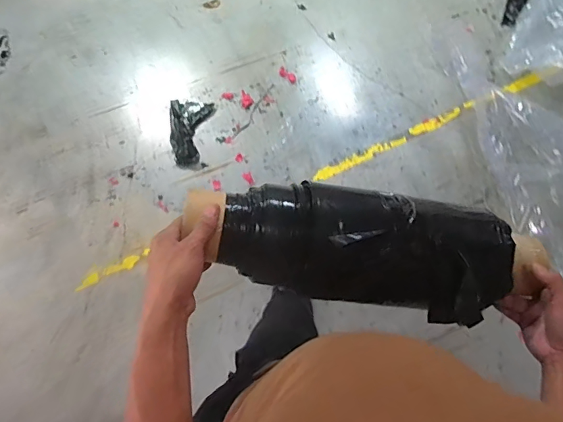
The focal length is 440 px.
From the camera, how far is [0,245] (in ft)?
5.297

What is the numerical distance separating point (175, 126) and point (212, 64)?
356mm

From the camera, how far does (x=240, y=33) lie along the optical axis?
196.9 cm

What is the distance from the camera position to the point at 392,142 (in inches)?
71.70

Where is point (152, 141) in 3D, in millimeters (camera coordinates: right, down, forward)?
(-515, -278, 1781)

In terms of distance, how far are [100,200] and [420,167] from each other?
1265 millimetres

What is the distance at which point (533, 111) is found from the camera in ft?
5.922

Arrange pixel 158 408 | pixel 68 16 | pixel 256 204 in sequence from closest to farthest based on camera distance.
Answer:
pixel 158 408, pixel 256 204, pixel 68 16

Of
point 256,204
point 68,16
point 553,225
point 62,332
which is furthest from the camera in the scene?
point 68,16

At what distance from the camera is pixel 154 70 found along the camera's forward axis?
188.6 cm

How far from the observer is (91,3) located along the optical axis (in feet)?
6.342

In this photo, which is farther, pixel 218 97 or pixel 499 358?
pixel 218 97

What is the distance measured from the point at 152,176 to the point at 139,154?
110mm

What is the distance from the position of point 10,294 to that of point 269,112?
1.178 meters

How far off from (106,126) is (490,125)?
155.7 cm

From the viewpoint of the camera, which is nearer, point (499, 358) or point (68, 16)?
point (499, 358)

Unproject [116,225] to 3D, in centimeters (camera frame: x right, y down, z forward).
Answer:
(-62.3, 5.6, 167.3)

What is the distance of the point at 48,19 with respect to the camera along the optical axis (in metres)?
1.894

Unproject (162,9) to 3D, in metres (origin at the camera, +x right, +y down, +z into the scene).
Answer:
(-0.530, -0.895, 1.973)

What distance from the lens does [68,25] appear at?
6.233 feet

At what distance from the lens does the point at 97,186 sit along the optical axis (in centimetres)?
169.4

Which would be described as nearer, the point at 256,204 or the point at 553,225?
the point at 256,204

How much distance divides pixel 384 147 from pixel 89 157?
3.838 ft
